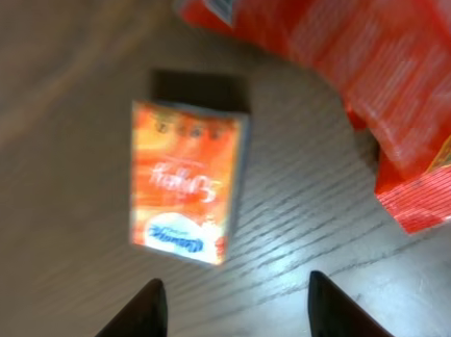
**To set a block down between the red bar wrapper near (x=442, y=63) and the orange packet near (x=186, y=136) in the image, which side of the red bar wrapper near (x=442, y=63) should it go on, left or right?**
left

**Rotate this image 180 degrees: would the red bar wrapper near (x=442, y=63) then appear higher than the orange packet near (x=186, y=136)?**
no

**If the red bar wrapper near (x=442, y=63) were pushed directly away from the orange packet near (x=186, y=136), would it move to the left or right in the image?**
right

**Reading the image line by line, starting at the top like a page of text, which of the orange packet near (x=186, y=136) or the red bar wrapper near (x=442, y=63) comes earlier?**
the red bar wrapper

